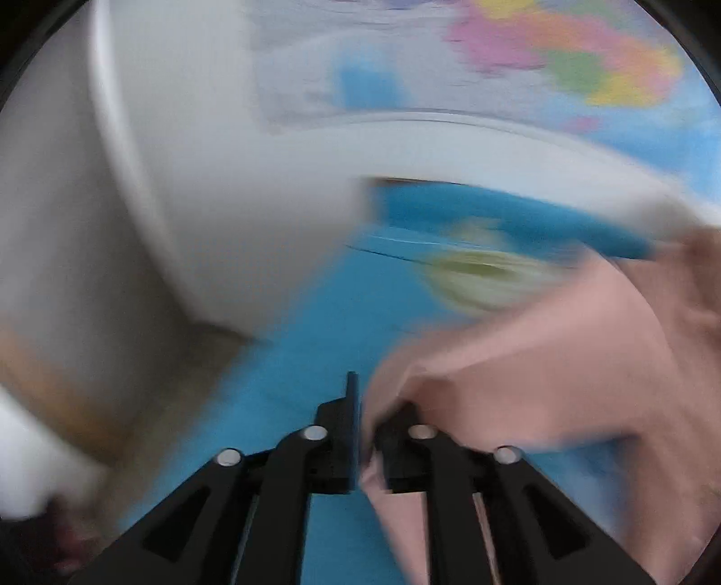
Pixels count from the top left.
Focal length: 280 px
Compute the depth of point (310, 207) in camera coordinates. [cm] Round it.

50cm

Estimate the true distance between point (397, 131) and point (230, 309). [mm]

913mm

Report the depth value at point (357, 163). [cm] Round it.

39cm

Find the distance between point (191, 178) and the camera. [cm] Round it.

58cm

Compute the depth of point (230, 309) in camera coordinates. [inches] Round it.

40in

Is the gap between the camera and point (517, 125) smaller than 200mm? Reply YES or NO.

NO

